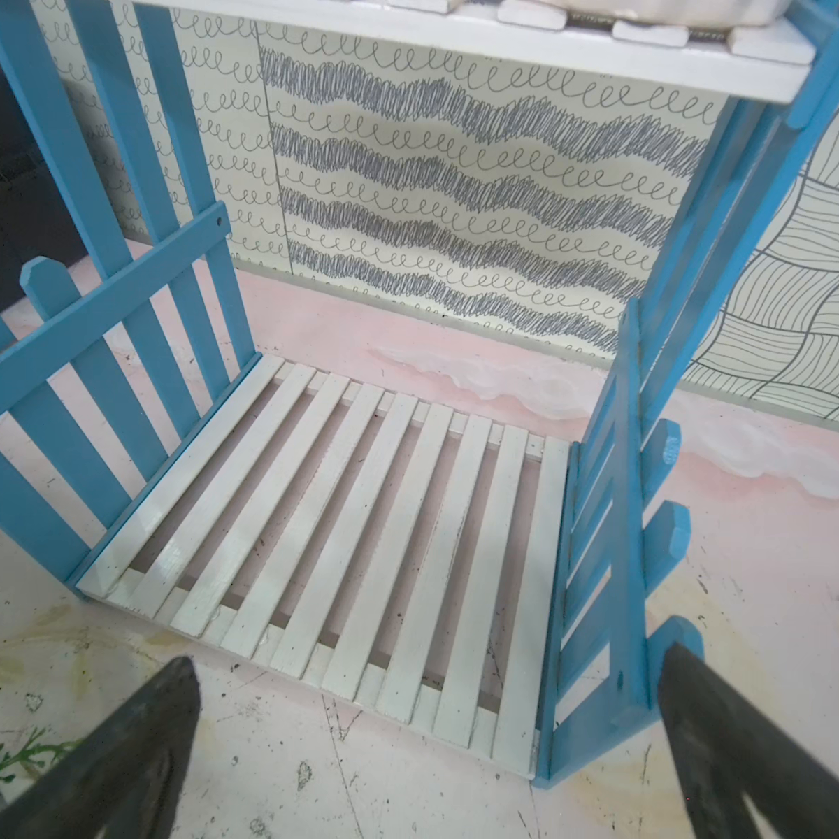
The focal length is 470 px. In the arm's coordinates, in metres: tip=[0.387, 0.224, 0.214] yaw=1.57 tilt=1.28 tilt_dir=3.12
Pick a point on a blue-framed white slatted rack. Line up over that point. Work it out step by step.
Blue-framed white slatted rack: pixel (291, 421)
Where the gripper would land: (395, 833)
Gap right in the image ≈ -0.095 m
Gap up in the image ≈ 0.230 m
Image right, in the arm's axes = (cos(yaw), sin(yaw)) = (cos(1.57), sin(1.57)) = (0.001, 1.000)
Image up, in the arm's axes = (-sin(yaw), cos(yaw)) = (-1.000, 0.001)
Move = gap right · image right + gap up · image up = -0.095 · (0.001, 1.000) + 0.230 · (-1.000, 0.001) = (-0.230, -0.095) m
Target = tip + move = (0.387, 0.224) + (-0.230, -0.095) = (0.157, 0.129) m
Length of the move = √((-0.230)² + (-0.095)²) = 0.249 m
Already lined up (within 0.02 m)? 0.249 ≥ 0.02, so no
